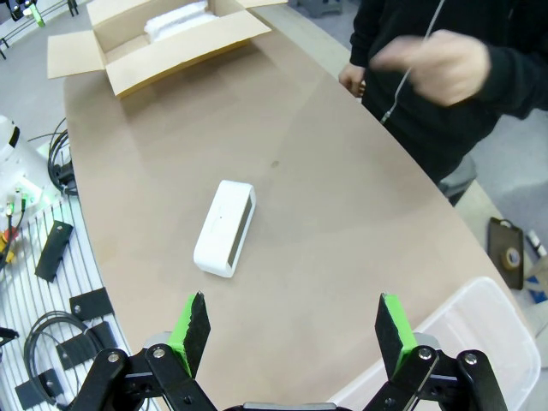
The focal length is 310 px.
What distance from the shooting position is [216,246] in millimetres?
410

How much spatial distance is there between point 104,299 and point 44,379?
0.26 meters

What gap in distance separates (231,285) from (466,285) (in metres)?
0.34

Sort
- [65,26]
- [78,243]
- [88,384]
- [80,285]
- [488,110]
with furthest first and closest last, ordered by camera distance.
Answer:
[65,26] → [78,243] → [80,285] → [488,110] → [88,384]

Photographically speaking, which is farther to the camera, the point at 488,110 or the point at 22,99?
the point at 22,99

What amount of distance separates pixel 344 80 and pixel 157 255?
0.63 metres

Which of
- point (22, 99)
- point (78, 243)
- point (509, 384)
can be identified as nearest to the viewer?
point (509, 384)

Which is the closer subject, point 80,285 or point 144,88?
point 80,285

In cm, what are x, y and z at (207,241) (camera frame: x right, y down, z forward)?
(-9.0, 4.0, 41.3)

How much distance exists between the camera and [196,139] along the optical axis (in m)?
0.58

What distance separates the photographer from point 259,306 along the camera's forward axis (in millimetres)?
446

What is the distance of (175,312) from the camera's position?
440mm

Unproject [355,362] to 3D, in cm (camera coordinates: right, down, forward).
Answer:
(11.9, 22.0, 40.8)

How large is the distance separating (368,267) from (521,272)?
156.0 cm

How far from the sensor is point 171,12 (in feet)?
2.17

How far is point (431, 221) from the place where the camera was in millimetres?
505

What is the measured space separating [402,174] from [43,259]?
0.81 metres

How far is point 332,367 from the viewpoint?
1.332 feet

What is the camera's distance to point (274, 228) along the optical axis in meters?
0.50

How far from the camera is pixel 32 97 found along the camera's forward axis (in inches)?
77.30

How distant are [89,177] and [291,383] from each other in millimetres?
522

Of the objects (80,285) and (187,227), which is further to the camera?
(80,285)

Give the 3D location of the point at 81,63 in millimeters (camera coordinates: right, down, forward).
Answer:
(-419, -324, 532)
